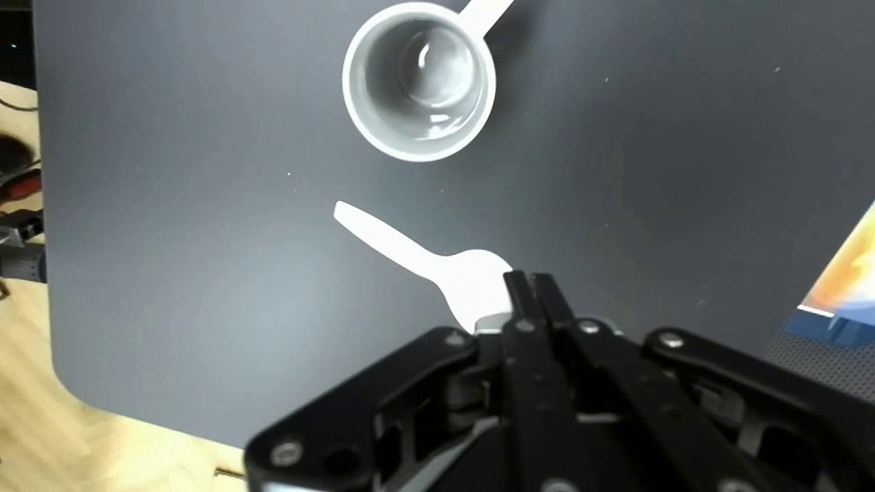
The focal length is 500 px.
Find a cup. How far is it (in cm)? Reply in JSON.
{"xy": [418, 62], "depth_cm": 38.8}
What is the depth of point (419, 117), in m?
0.386
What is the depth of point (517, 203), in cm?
43.8
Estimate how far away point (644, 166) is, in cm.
41.8
